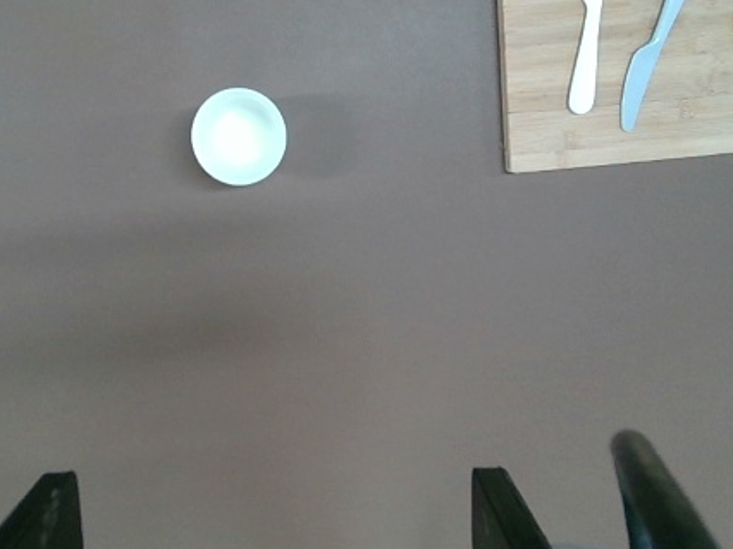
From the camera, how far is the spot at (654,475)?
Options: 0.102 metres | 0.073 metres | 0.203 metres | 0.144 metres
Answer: 0.203 metres
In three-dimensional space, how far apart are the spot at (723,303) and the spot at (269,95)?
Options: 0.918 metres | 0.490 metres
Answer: 0.490 metres
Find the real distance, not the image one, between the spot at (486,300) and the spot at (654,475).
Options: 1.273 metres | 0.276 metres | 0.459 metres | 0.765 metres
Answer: 0.459 metres
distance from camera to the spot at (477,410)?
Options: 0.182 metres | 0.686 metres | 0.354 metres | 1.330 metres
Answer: 0.686 metres
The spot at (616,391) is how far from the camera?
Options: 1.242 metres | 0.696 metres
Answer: 0.696 metres
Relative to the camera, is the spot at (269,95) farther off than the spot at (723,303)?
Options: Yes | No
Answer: No
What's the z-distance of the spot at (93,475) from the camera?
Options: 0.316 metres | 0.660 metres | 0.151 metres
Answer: 0.660 metres
